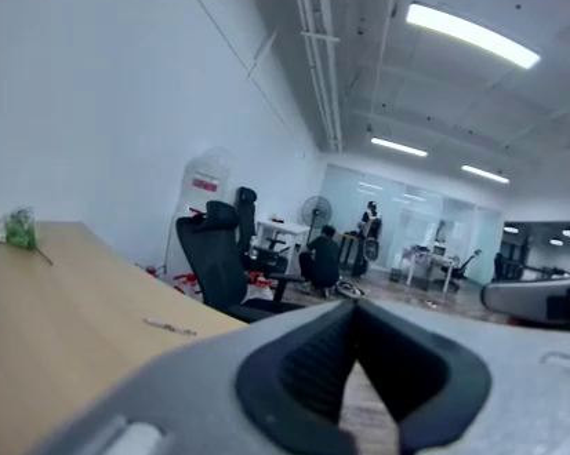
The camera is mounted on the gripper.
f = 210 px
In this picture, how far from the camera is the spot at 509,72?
The spot at 509,72 sits about 129.7 cm away.

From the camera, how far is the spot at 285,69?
About 227.7 cm.

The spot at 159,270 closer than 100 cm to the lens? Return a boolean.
False

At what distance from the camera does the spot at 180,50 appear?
That's 103.6 cm.

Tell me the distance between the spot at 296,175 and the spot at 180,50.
Around 327.3 cm, point to point.

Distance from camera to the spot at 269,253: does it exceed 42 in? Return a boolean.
True

